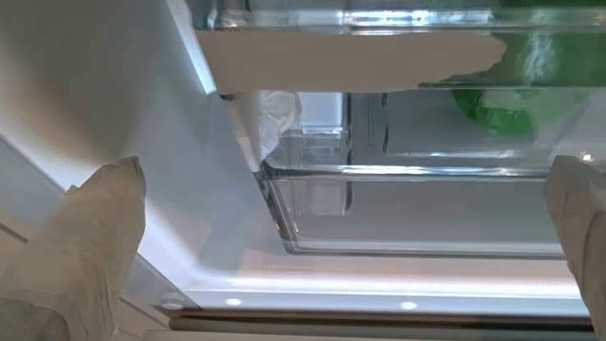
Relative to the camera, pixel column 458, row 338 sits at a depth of twenty-eight centimetres.
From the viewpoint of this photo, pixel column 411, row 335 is twenty-nine centimetres away.
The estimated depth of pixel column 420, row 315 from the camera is twenty-eight centimetres.
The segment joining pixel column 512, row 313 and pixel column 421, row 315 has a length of five centimetres.
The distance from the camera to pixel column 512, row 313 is twenty-seven centimetres.
